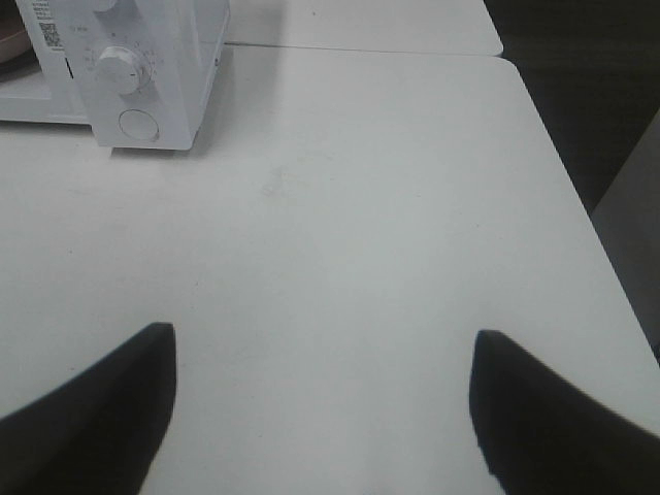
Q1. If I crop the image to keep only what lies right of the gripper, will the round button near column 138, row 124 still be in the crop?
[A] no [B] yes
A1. [A]

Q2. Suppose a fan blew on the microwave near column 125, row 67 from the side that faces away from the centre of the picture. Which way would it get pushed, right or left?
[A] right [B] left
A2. [A]

